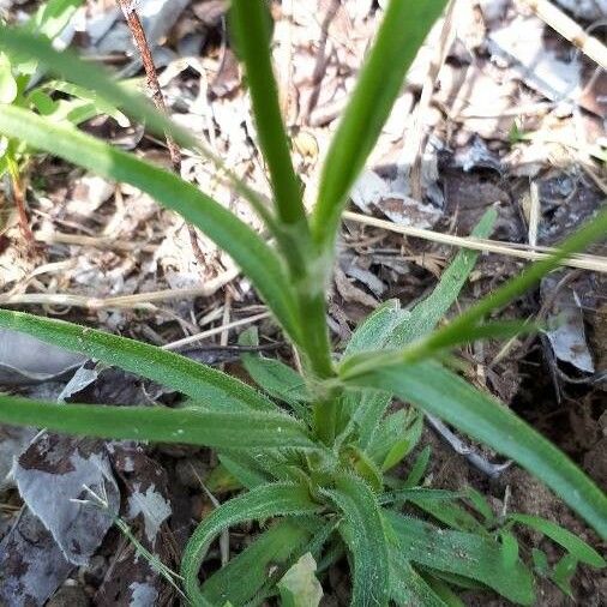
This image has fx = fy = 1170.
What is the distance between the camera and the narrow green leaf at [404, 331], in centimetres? 30.9 cm
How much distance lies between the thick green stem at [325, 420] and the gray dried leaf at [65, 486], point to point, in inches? 3.6 in
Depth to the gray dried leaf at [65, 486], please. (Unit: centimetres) 32.4 cm
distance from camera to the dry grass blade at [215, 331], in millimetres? 352 mm
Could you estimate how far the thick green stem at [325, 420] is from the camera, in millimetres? 269 mm
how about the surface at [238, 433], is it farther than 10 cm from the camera yes
